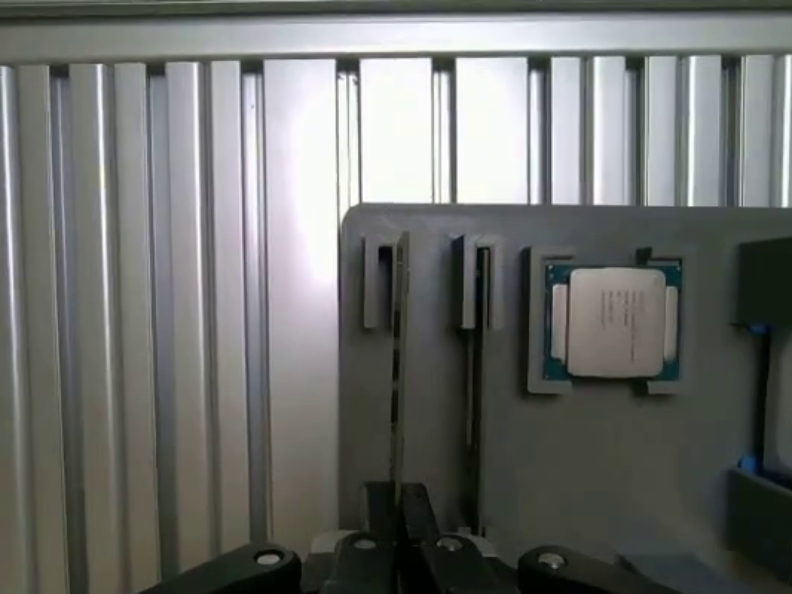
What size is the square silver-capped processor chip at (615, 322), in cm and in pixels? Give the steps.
Real span: about 4.2 cm
Opposite edges: (615, 268), (615, 377)
Span in the image = 377 - 268 = 109 px
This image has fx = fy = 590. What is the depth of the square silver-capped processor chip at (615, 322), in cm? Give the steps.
Depth = focal length * real span / span in the image = 590 * 4.2 / 109 = 22.7 cm
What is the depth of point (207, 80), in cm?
24.2
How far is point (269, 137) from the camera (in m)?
0.24
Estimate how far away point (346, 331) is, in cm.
24.0
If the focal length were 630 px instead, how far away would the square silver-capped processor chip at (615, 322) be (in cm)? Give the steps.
Depth = focal length * real span / span in the image = 630 * 4.2 / 109 = 24.3 cm
